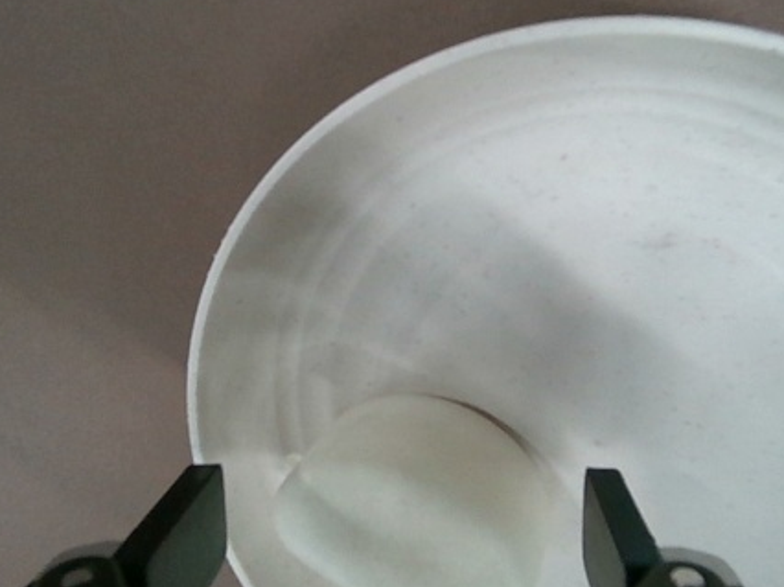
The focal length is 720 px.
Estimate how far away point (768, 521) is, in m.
0.168
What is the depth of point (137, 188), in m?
0.187
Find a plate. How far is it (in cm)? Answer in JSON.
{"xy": [681, 258], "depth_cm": 15.5}
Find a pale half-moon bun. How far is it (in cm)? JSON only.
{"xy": [415, 506], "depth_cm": 16.0}
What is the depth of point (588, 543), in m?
0.149
